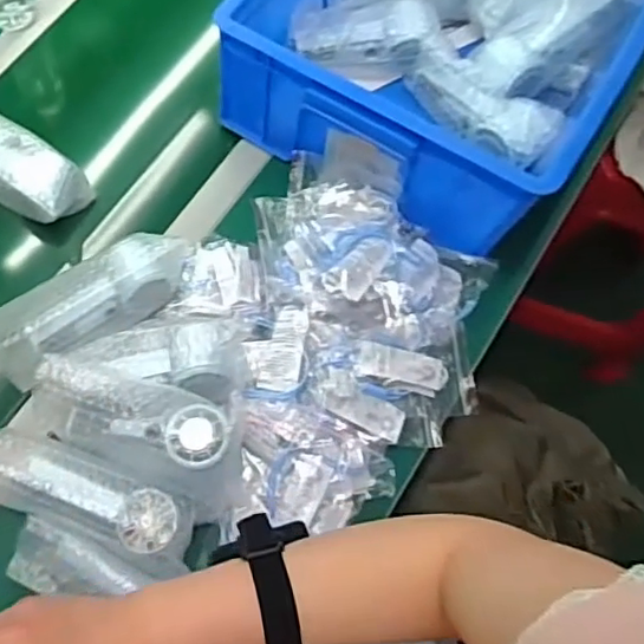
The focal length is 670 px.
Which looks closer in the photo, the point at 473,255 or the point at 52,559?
the point at 52,559

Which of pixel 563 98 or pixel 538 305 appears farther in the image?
pixel 538 305

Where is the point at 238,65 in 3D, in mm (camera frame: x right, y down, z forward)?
(-89, -261, 662)

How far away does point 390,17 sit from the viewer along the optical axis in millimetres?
792

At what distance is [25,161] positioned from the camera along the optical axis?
66.0 centimetres

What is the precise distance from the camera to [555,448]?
4.386 ft

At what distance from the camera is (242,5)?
64.0cm

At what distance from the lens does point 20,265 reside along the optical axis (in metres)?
1.147

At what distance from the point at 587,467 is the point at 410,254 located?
76.5 cm

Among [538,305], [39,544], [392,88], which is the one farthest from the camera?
[538,305]

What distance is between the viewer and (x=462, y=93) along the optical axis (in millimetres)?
762

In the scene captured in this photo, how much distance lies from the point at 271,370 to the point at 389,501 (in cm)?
15.5

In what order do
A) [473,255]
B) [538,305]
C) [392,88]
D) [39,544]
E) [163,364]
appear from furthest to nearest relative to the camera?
[538,305]
[392,88]
[473,255]
[163,364]
[39,544]

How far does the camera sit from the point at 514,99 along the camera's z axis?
0.761 meters

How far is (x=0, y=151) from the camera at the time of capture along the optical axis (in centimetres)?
66.0

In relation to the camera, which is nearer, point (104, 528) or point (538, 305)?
point (104, 528)

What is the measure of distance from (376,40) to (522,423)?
2.696ft

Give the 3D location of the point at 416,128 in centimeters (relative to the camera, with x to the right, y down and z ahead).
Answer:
(7.7, -17.6, 62.8)

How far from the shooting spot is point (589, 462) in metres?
1.321

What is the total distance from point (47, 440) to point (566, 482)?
0.990m

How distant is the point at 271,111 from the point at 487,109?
0.227m

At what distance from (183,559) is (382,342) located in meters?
0.269

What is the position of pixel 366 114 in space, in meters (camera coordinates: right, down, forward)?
(0.034, -0.194, 0.633)
